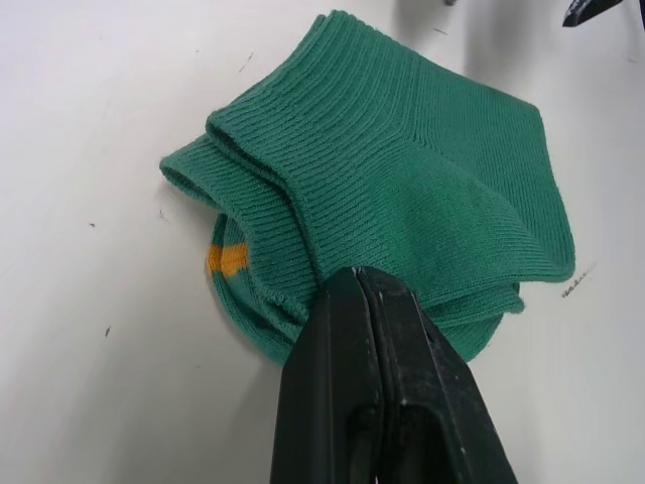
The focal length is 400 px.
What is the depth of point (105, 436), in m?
0.088
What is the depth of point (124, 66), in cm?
13.1
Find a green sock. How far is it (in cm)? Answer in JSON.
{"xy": [366, 155], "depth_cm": 10.9}
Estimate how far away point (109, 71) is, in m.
0.129
